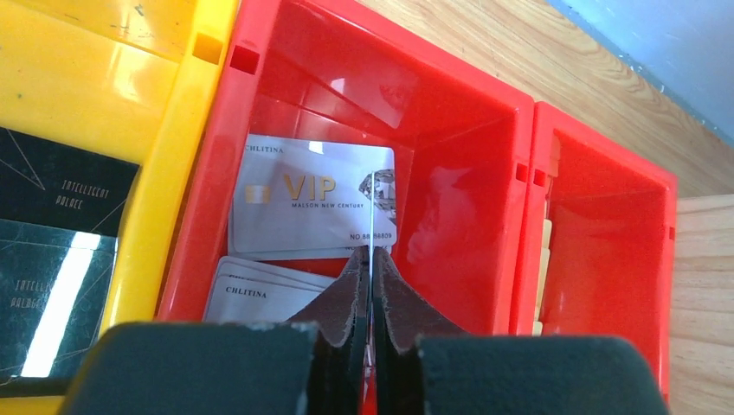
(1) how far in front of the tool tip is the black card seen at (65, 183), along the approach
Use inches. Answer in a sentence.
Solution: Measured along the approach axis, the fingertips are short of the black card seen at (65, 183) by 0.6 inches.
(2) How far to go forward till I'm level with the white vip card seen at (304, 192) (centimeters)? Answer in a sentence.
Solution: The axial distance from the jaws to the white vip card seen at (304, 192) is 4.3 centimeters.
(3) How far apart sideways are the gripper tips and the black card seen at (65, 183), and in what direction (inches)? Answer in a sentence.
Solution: Laterally, the black card seen at (65, 183) lies away from the gripper tips by 4.6 inches to the left.
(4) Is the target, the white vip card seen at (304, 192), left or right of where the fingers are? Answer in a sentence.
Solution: In the photo, the white vip card seen at (304, 192) is found to the left of the gripper.
